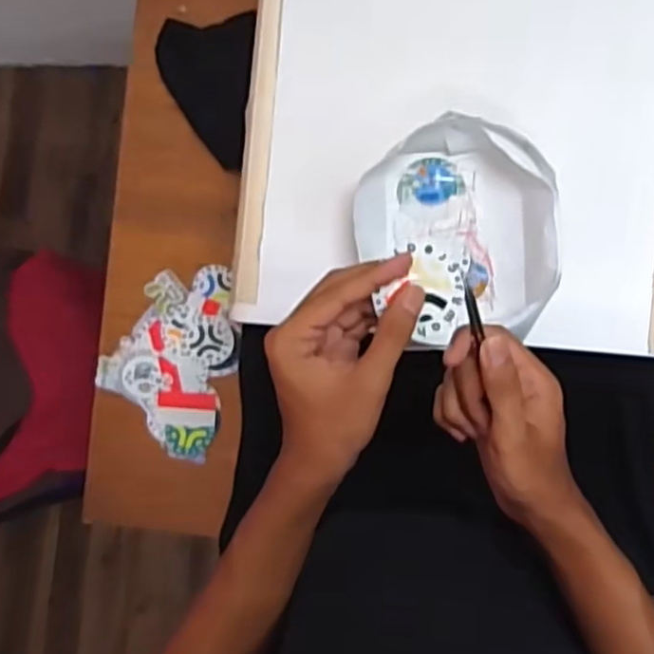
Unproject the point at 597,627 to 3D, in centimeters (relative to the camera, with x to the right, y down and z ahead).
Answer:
(17.3, 19.3, 41.1)

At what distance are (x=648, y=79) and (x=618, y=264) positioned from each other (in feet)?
0.524

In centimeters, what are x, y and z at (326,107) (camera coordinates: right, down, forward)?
(0.1, -19.9, 63.1)

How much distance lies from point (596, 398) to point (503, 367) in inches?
12.26

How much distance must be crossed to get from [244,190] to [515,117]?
0.255m

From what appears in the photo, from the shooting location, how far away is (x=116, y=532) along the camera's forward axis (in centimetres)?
159.2

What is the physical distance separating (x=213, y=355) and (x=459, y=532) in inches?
16.25

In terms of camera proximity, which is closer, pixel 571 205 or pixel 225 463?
pixel 571 205

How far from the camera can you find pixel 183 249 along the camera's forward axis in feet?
2.722

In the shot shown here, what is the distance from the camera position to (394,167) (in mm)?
607

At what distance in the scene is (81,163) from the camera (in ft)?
5.845

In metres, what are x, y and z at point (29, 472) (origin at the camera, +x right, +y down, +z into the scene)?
(-0.472, 0.234, 1.090)

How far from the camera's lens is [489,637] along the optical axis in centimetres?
43.5

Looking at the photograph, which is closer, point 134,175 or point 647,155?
point 647,155

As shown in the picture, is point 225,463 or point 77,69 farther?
point 77,69

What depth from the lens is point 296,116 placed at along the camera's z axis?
0.632 meters

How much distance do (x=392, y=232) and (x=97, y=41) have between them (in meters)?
1.475

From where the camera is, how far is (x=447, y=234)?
0.594m

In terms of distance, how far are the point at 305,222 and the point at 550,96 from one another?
245mm

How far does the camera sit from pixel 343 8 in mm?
634

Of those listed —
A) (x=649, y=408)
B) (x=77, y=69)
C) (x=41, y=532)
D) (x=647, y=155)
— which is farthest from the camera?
(x=77, y=69)

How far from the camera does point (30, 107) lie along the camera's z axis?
5.764 feet

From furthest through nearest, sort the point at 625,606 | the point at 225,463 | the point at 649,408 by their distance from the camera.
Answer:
the point at 225,463, the point at 649,408, the point at 625,606
